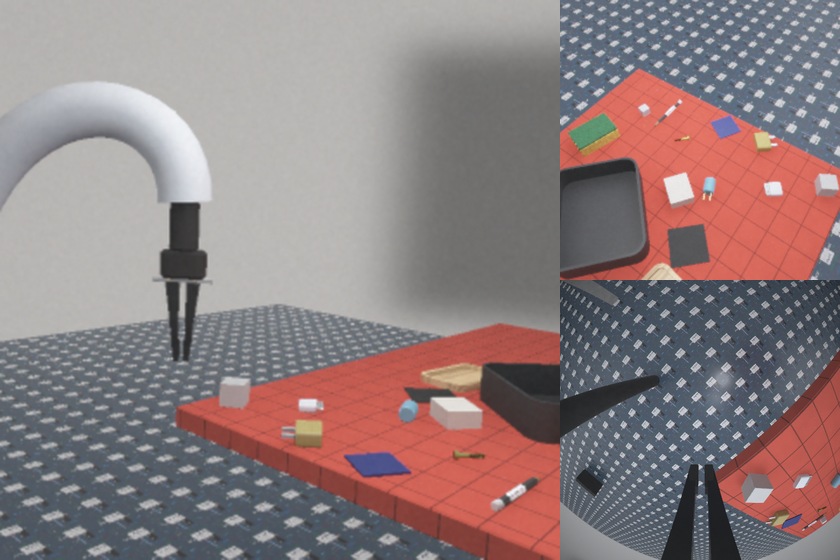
distance from camera to the block near <756, 488>	6.8 inches
d(the charger near <837, 478>, the plug near <802, 480>)	5.3 inches
depth of the pencil near <813, 522>	11.5 inches
camera depth of the charger near <837, 478>	8.0 inches
more remote of the plug near <802, 480> and the surface at <638, 509>	the surface at <638, 509>
